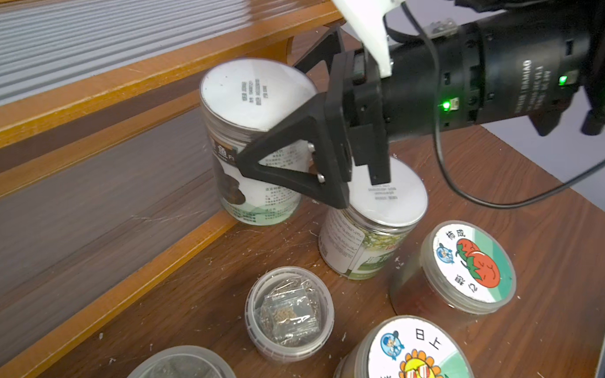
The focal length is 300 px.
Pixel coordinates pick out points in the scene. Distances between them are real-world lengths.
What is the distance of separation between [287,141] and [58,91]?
0.14 metres

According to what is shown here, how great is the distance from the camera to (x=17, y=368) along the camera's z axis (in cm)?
20.6

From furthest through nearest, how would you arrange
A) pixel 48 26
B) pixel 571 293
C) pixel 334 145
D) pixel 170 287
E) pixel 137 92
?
pixel 571 293 > pixel 170 287 > pixel 48 26 > pixel 137 92 > pixel 334 145

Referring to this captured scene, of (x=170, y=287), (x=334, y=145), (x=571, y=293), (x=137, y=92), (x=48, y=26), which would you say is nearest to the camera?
(x=334, y=145)

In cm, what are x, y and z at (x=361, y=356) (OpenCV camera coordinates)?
(4.1, 11.0, 19.4)

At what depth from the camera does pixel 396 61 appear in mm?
184

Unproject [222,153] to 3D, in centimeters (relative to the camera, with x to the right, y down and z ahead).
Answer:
(-5.7, -2.1, 21.8)

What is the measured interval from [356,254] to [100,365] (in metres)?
0.24

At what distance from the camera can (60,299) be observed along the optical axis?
0.834ft

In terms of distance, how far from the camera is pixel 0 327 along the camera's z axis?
0.770 ft

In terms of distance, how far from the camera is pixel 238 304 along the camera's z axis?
281mm

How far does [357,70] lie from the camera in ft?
0.60

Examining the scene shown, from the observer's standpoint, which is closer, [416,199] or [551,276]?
[416,199]

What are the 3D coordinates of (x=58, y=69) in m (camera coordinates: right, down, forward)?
(-0.153, -0.069, 0.203)

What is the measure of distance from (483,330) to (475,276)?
0.358 ft

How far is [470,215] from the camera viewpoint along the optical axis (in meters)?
0.41

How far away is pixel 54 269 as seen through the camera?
0.887 feet

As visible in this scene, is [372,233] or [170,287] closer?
[372,233]

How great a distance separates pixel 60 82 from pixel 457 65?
9.19 inches

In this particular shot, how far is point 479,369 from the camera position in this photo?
0.28 metres

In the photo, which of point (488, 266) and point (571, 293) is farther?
point (571, 293)

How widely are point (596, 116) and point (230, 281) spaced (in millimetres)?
293

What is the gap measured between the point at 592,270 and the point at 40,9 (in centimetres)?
65.2
